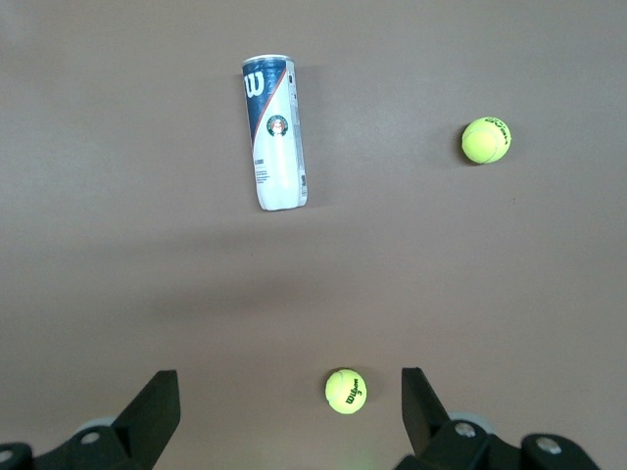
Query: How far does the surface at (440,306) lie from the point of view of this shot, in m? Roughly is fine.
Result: About 0.64 m.
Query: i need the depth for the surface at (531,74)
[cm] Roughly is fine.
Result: About 57 cm.
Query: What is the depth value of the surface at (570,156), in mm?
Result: About 590 mm.
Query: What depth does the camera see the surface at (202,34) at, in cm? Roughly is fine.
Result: About 56 cm.
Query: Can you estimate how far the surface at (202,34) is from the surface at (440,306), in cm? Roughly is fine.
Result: About 57 cm.
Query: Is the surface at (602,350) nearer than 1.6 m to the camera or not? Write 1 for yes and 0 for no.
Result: 1
